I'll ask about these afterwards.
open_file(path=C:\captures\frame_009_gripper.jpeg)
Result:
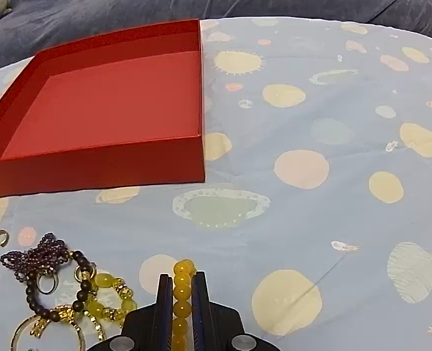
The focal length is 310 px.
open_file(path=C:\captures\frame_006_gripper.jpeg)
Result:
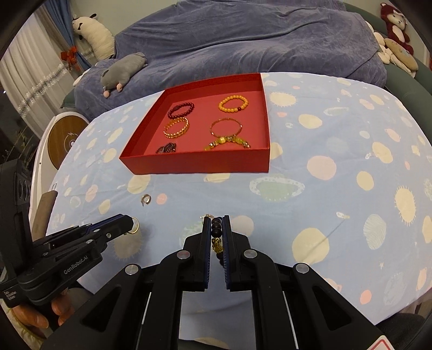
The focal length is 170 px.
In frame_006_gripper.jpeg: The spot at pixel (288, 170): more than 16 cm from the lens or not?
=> yes
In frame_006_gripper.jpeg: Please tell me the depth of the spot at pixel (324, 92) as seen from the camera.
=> About 30.3 cm.
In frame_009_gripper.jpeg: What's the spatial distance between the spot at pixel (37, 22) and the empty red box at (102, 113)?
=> About 81.9 cm.
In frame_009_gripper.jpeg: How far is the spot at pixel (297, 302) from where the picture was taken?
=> About 18.3 cm.
